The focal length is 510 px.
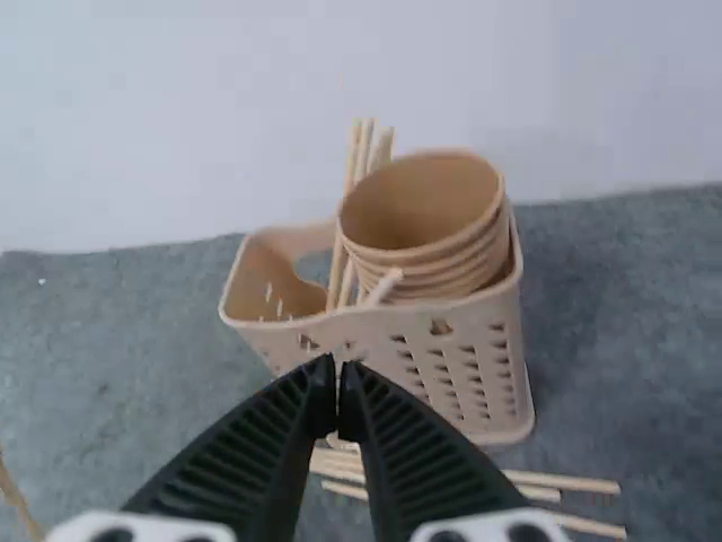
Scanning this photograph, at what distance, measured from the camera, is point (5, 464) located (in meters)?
0.429

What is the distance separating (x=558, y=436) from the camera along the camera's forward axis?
31.6 cm

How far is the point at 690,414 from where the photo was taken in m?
0.303

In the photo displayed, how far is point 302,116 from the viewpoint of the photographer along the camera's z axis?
1.527 ft

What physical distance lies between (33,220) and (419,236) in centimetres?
57.8

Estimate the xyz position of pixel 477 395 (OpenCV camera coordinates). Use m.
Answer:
(0.060, 0.071, 0.290)

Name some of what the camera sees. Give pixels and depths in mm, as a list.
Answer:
- pale wall (227,102): 468 mm

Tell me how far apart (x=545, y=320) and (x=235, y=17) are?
33.7 cm

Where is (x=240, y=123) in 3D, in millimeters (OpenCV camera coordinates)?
(-124, -140, 482)

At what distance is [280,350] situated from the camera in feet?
0.866

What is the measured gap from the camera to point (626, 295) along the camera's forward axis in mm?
368

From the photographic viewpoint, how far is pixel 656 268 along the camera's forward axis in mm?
376

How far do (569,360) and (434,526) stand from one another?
0.300m

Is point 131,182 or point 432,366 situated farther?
point 131,182

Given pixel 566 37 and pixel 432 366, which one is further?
pixel 566 37

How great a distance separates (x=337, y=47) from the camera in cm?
41.3

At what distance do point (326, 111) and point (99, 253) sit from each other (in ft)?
1.137

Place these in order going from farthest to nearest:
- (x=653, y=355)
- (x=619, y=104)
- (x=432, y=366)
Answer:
(x=619, y=104)
(x=653, y=355)
(x=432, y=366)
